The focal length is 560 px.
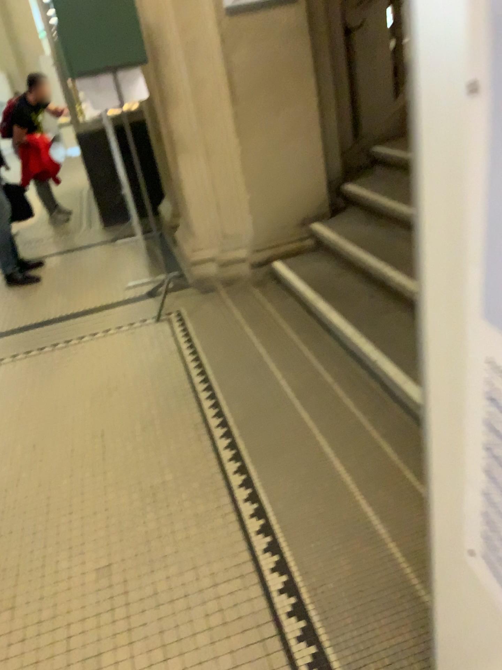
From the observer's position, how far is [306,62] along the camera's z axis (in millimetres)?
3309

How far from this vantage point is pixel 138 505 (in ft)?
6.77

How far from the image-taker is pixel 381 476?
1.97 m

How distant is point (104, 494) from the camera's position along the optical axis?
214cm

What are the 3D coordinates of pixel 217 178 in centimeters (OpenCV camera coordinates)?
(-23, -100, 364)

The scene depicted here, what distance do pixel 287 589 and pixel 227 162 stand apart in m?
2.67

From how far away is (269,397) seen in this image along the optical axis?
2531mm

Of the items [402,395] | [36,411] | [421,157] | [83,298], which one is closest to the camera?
[421,157]

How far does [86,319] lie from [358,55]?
8.35 ft

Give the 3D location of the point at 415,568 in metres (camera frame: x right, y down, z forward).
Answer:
(0.47, 0.67, 1.61)

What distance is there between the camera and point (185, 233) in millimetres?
3861

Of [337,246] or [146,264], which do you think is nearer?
[337,246]

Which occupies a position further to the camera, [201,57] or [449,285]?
[201,57]

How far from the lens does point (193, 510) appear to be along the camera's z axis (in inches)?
78.4

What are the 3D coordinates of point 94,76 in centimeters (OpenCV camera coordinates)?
(-87, -141, 308)

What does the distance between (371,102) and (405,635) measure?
11.4 feet

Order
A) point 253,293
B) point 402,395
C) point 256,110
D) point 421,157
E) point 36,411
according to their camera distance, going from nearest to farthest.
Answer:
point 421,157
point 402,395
point 36,411
point 256,110
point 253,293

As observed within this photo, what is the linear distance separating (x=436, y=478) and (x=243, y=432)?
1.46m

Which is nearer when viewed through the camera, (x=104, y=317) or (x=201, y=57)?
(x=201, y=57)

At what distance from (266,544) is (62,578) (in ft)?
2.20

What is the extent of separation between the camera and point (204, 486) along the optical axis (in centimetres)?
209

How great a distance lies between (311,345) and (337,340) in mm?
157

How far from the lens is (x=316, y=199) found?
12.0ft
